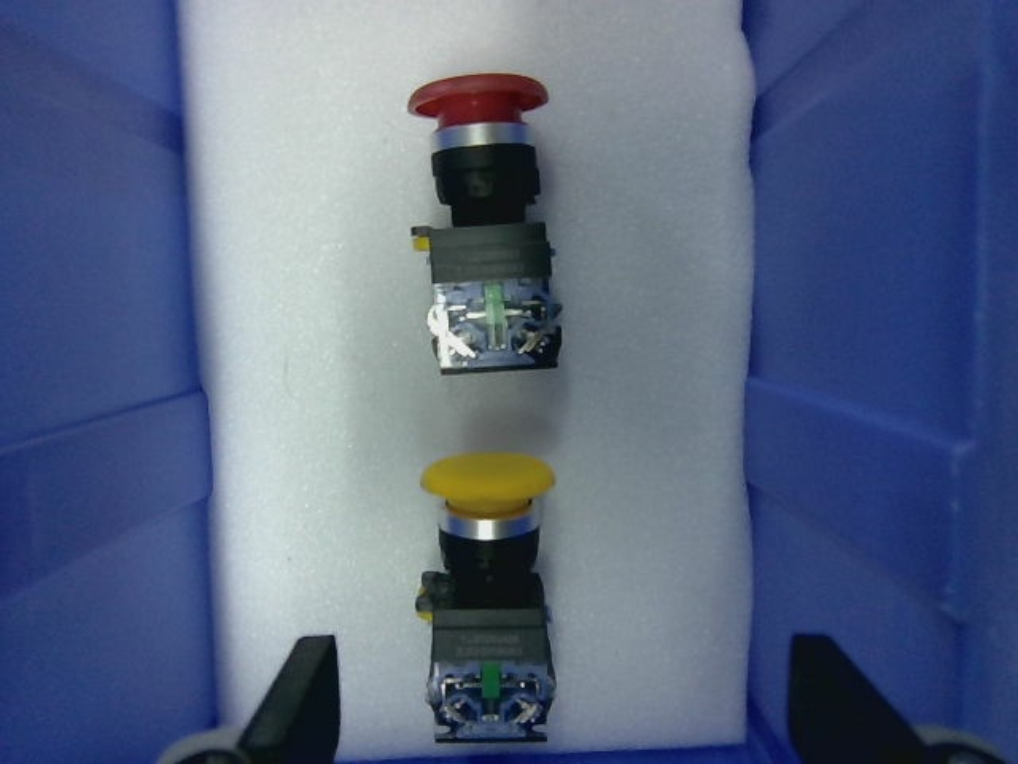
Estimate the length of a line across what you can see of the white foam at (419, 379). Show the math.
Real size ≈ 16.7 cm
Endpoints: (207, 379), (743, 379)
Size in pixels = 743 - 207 = 536 px
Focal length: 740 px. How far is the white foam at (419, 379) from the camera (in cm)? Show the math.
Depth = focal length × real size / size in pixels = 740 × 16.7 / 536 = 23.1 cm
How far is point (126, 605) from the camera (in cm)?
18.8
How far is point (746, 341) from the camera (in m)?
0.229
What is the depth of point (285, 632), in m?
0.238
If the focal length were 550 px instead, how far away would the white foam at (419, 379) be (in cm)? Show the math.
Depth = focal length × real size / size in pixels = 550 × 16.7 / 536 = 17.1 cm
